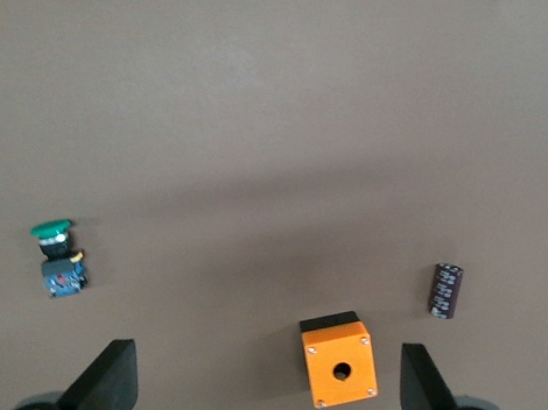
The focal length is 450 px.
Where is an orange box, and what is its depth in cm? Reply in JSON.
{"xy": [337, 361], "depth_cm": 49.5}
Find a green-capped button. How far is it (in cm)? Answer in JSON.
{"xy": [58, 260], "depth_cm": 47.7}
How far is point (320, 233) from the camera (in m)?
0.535
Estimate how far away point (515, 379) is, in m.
0.601
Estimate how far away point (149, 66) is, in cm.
48.2
